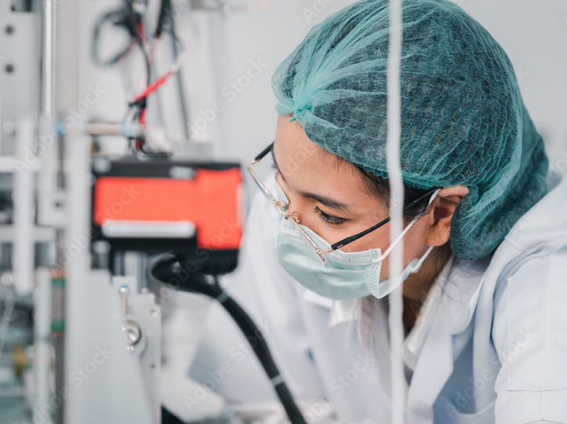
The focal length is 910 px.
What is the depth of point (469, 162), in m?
0.74
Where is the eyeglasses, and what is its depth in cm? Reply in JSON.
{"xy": [295, 220], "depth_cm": 80.8}
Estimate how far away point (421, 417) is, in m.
0.92
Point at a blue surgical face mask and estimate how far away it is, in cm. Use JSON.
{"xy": [337, 264], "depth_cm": 82.1}
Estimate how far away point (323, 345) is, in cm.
104.2
